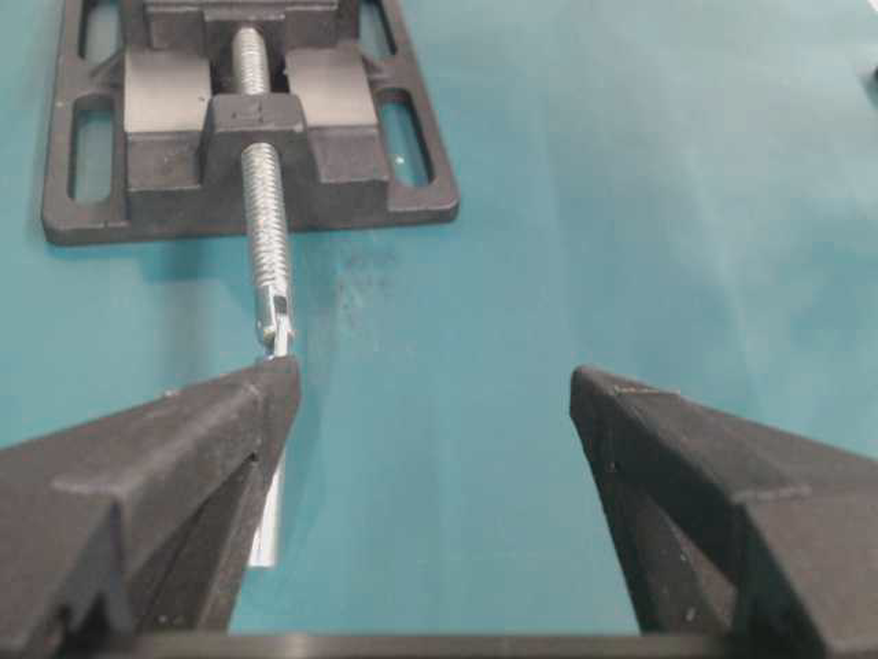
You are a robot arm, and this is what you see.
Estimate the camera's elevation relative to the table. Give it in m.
0.268 meters
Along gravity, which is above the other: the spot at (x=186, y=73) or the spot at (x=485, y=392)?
the spot at (x=186, y=73)
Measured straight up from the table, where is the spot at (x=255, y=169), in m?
0.045 meters
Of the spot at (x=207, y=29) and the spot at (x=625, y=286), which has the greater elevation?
the spot at (x=207, y=29)
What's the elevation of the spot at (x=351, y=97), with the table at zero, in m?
0.029 meters
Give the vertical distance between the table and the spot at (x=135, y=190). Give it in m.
0.027 meters
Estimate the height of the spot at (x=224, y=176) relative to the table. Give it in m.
0.032 meters
